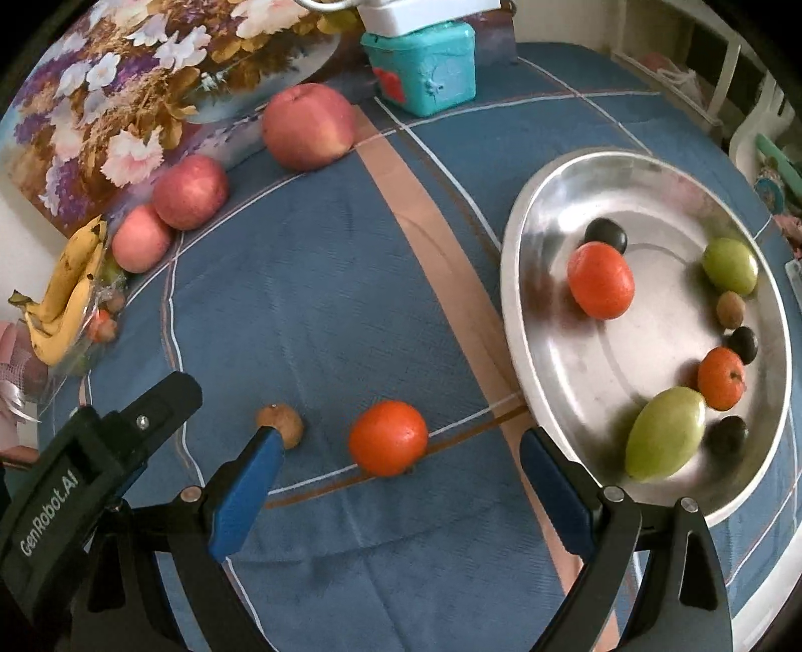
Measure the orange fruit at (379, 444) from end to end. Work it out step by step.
Physical size ≈ 3.6 cm
Edge pixels: (356, 463), (419, 413)
Size in the image = √((419 − 356)² + (463 − 413)²) = 80 px
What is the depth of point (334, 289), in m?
0.18
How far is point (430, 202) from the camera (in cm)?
17.9
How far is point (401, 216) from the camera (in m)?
0.18
